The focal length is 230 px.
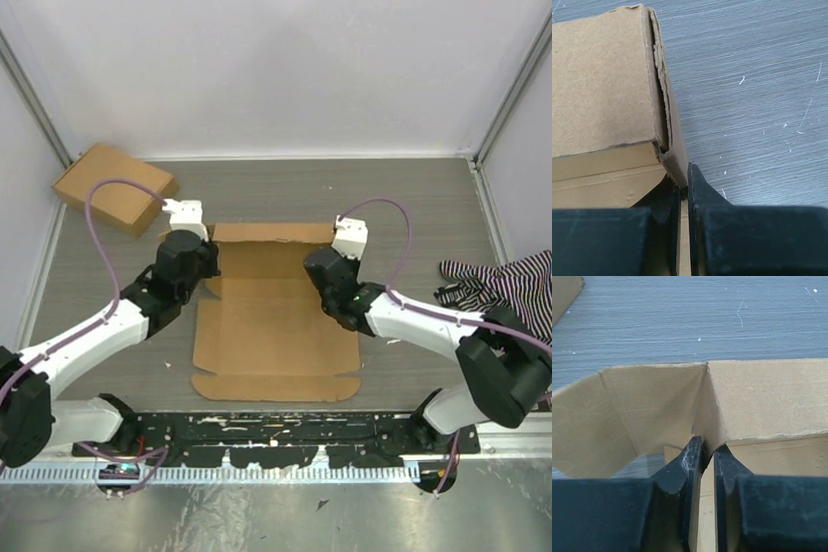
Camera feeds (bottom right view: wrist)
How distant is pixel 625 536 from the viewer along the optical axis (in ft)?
0.107

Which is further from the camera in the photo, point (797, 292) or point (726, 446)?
point (797, 292)

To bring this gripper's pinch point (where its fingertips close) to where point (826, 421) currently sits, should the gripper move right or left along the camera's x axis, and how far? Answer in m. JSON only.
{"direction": "right", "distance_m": 0.065}

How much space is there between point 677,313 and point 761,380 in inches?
11.29

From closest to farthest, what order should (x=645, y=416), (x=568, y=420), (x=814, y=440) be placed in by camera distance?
(x=568, y=420)
(x=645, y=416)
(x=814, y=440)

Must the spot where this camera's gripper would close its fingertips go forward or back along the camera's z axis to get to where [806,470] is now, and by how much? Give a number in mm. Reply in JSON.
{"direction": "forward", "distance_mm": 148}

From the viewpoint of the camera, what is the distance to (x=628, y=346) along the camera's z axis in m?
0.344

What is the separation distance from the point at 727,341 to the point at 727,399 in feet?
0.875

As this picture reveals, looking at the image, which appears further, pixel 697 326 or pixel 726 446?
pixel 697 326

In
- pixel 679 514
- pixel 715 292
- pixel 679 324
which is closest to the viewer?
pixel 679 514

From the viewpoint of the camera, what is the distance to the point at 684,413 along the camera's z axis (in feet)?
0.632

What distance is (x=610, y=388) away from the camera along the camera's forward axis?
155 millimetres

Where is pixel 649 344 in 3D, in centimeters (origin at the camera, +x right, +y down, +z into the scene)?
(-6.1, -10.5, 34.7)

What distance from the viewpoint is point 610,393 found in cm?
15.9

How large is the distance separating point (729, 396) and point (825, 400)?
2.19 inches

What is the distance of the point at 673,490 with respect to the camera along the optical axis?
6.6cm

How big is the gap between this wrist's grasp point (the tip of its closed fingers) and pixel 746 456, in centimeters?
17.0

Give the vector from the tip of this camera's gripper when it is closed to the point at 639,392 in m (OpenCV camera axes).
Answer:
(-0.045, -0.033, 0.012)

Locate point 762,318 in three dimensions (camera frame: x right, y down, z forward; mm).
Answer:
(127, -167, 382)

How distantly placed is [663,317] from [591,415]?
0.845 ft

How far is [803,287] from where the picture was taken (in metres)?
0.412

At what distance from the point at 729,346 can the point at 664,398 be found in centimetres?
22.8

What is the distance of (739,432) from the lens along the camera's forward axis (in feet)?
0.362

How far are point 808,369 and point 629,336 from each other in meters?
0.285

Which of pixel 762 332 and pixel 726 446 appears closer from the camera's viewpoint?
pixel 726 446

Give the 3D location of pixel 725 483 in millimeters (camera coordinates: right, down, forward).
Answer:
(12, 23, 75)

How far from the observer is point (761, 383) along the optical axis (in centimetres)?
12.8
